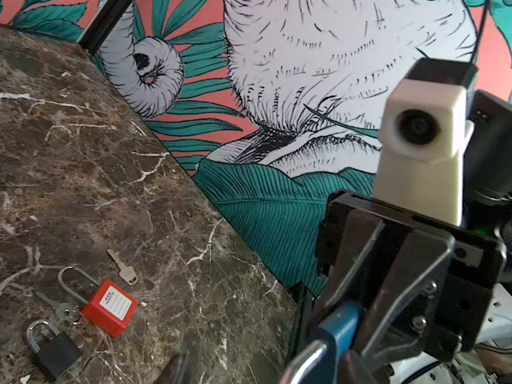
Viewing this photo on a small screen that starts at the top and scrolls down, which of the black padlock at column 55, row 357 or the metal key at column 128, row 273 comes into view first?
the metal key
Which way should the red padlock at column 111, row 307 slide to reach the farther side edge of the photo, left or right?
right
